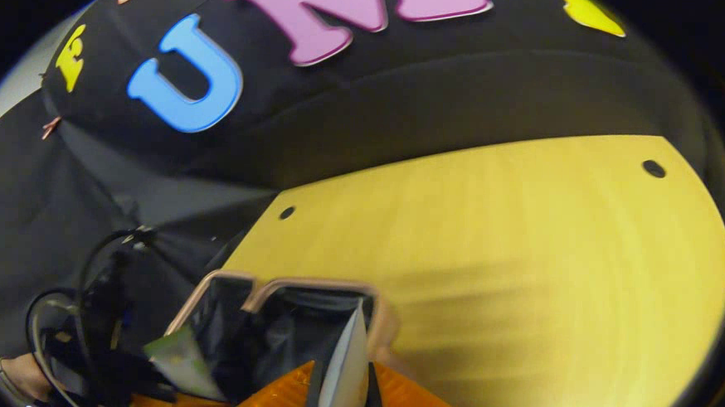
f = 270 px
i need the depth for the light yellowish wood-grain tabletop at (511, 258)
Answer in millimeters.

332 mm

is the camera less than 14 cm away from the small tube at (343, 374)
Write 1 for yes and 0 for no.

1

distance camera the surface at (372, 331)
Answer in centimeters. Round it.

24 cm

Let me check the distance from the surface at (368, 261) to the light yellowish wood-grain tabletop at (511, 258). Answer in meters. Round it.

0.24 m

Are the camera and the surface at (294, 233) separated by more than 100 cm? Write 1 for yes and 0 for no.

0

